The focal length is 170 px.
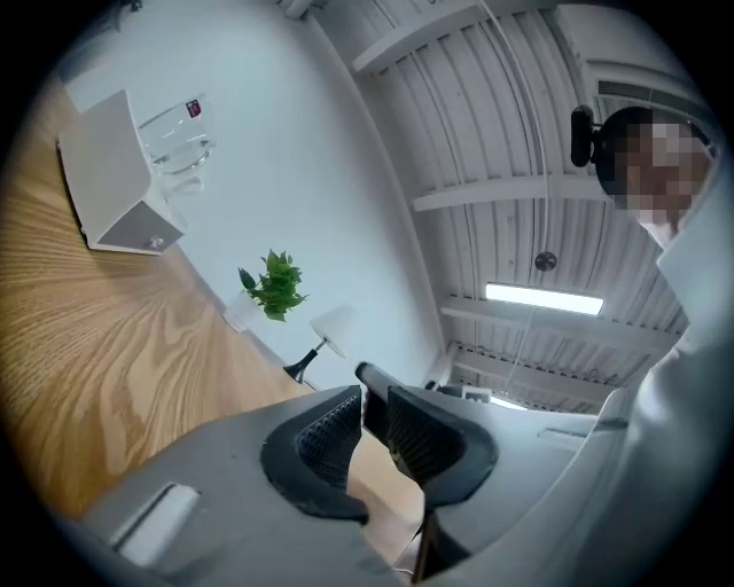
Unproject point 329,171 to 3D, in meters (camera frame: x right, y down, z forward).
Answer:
(-0.324, -1.024, 1.239)

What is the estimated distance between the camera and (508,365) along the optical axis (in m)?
2.616

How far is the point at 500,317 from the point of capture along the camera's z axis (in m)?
2.076

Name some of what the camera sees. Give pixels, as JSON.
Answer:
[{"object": "glass mug", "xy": [178, 133]}]

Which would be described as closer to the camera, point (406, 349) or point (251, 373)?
point (251, 373)

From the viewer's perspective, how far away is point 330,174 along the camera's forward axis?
4.105ft

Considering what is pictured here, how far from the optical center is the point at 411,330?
2300 millimetres

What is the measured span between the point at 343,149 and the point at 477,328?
3.163 meters

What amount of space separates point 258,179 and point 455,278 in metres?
2.615

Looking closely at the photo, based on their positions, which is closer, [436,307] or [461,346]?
[436,307]

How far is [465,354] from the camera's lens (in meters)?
3.142

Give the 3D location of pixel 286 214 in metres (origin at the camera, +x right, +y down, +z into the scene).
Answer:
(-0.588, -0.570, 1.101)

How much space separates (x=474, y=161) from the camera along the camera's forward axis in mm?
1320

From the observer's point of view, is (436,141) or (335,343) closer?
(335,343)

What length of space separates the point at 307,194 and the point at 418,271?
159.0 cm

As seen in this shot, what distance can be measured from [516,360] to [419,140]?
11.316 ft

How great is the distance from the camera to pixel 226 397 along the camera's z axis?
0.483 feet

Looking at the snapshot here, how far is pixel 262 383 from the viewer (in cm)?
28.4
